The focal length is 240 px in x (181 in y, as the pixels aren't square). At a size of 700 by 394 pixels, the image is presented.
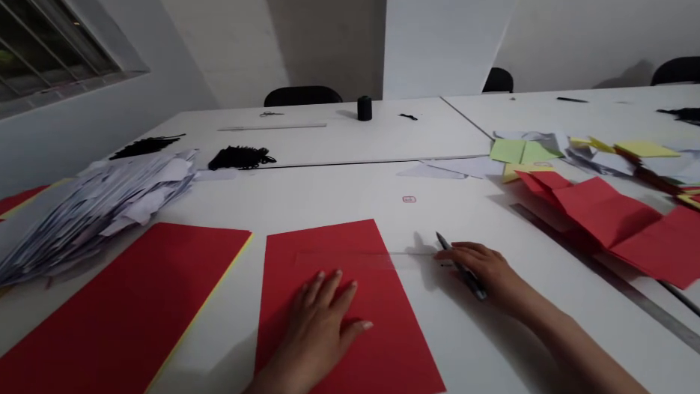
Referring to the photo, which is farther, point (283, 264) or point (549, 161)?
point (549, 161)

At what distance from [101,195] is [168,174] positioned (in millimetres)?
125

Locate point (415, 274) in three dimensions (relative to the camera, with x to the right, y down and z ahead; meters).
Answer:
(0.104, 0.161, 0.405)

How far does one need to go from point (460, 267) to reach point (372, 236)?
0.518 feet

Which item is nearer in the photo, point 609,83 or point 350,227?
point 350,227

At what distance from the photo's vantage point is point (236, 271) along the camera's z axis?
1.369 ft

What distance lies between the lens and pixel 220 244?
463mm

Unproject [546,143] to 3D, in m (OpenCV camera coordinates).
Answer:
(0.559, -0.201, 0.648)

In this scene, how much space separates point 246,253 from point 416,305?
29.8 centimetres

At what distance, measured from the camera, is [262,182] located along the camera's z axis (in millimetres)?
588

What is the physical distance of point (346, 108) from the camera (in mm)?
941

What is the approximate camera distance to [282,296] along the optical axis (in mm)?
387

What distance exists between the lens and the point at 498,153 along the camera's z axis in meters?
0.638

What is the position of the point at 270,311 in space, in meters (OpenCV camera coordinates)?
(-0.114, 0.213, 0.372)

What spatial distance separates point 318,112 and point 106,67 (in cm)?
122.7

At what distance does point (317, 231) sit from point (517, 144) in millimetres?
644

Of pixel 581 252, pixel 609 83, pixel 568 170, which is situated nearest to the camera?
pixel 581 252

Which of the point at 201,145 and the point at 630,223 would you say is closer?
the point at 630,223

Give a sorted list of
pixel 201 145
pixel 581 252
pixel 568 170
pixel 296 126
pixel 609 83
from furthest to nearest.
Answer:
pixel 609 83 → pixel 296 126 → pixel 201 145 → pixel 568 170 → pixel 581 252

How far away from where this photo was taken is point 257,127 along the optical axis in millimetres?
851

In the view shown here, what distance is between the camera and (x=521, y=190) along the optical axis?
535 mm

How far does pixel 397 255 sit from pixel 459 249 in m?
0.104

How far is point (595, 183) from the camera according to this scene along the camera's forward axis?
52.4 cm
